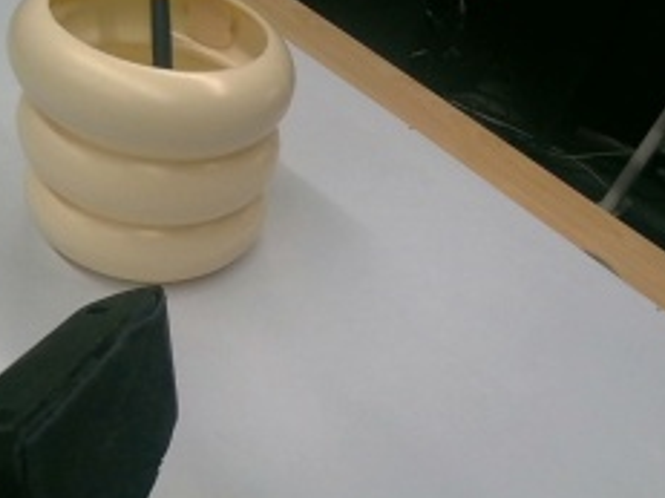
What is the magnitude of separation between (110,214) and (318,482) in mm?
129

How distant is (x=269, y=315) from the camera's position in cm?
28.2

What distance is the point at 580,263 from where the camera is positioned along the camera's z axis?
1.219 ft

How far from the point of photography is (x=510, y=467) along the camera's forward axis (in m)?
0.253

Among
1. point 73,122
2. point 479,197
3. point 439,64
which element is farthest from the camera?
point 439,64

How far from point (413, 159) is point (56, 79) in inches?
9.39

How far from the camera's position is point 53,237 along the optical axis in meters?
0.266

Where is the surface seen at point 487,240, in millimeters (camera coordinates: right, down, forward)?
(92, -5, 364)

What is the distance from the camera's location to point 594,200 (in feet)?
6.099

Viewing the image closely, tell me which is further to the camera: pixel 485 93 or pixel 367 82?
pixel 485 93

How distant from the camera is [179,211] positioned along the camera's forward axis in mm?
248

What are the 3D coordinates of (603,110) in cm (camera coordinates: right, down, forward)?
(80.6, -41.1, 181.4)

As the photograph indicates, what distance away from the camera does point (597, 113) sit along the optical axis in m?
1.836

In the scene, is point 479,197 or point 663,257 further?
point 663,257

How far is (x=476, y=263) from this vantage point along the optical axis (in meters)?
0.347

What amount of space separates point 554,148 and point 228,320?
1892mm

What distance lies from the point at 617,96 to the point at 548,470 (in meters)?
1.763

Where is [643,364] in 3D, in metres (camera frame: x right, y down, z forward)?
(0.166, 0.062, 0.320)

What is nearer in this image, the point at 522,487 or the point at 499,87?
the point at 522,487

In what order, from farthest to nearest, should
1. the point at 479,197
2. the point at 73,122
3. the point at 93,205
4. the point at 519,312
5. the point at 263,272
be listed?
the point at 479,197 > the point at 519,312 > the point at 263,272 > the point at 93,205 > the point at 73,122

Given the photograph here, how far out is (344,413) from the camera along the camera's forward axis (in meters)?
0.254

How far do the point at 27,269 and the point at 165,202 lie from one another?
0.071 meters

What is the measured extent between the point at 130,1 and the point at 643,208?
6.279ft
